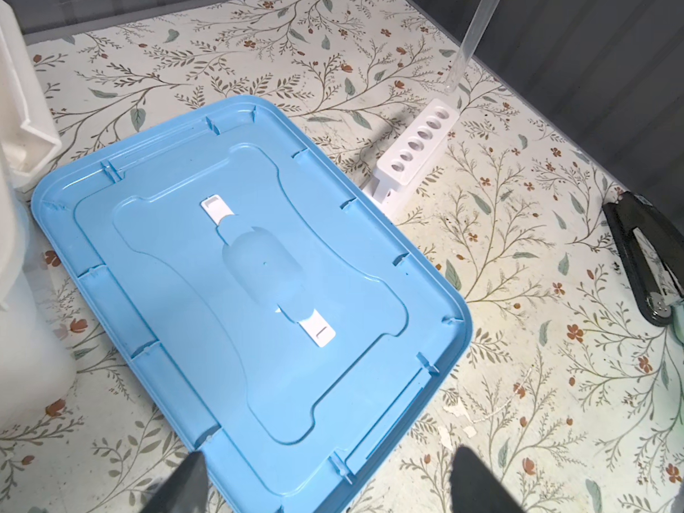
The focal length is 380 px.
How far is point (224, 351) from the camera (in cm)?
29.0
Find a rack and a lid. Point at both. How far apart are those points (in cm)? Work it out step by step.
Rack: at (418, 148), depth ≈ 39.8 cm
Lid: at (197, 296), depth ≈ 30.5 cm
Difference across the image ≈ 24.1 cm
Depth difference = 39.8 - 30.5 = 9.3 cm
Distance = sqrt(difference across the image^2 + depth difference^2) = sqrt(24.1^2 + 9.3^2) = 25.8 cm
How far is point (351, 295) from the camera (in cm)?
33.9
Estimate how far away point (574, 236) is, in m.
0.451
